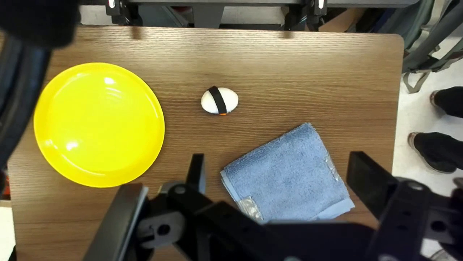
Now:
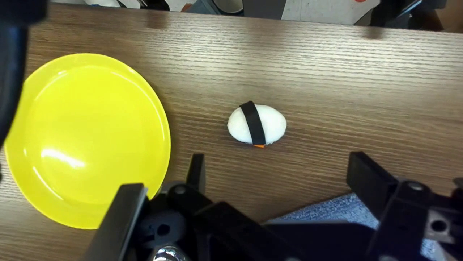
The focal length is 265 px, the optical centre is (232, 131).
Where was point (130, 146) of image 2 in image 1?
[133, 126]
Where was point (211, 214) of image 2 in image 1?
on the gripper
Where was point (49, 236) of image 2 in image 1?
[78, 199]
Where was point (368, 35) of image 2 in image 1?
[282, 36]
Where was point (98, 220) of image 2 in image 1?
[119, 178]
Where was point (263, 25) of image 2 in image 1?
[215, 33]
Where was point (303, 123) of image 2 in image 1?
[248, 96]
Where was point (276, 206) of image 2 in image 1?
[237, 151]
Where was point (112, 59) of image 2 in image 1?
[112, 65]
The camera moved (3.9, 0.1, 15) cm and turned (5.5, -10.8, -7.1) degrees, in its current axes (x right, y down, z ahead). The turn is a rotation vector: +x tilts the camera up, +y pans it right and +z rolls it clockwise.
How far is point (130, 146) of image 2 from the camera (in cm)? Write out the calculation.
Same point in image 1: (133, 126)
Lens distortion: small
With the camera's turn undone = (133, 126) rotated by (-5.5, 10.8, 7.1) degrees = (186, 142)
Parallax in x = 186 - 130 = 56 px
Pixels from centre = 186 - 232 = -46 px
Depth = (focal length * move right - pixels from centre * move ahead) / parallax = (265 * 3.9 - (-46) * 15) / 56 = (1033.5 - (-690)) / 56 = 1723.5 / 56 = 30.8 cm
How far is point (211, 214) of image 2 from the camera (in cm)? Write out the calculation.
Same point in image 1: it moves with the camera, so can't triangulate
Depth by eye ~ 9.1 cm
